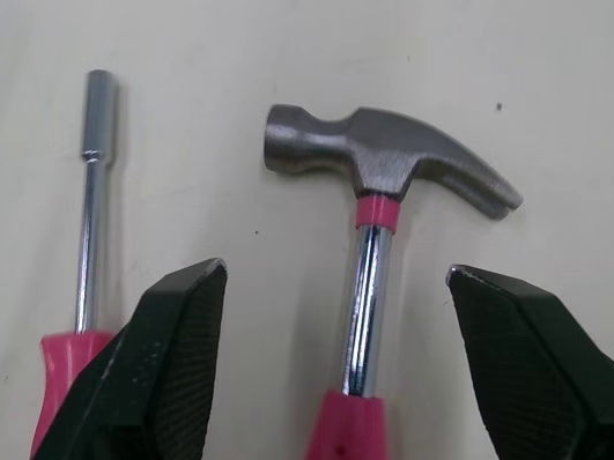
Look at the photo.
Q1. Depth reading at the point at (x=367, y=113), in cm?
A1. approximately 13.1 cm

Q2. Find the distance between the point at (x=248, y=250) and the camera. Answer in cm.
A2. approximately 13.5 cm

Q3. What's the length of the vector from the point at (x=320, y=301) to the hammer at pixel (x=379, y=154), in cm?
A3. approximately 4.5 cm

Q4. Depth to the hammer at pixel (x=379, y=154), please. Answer in cm.
A4. approximately 12.8 cm

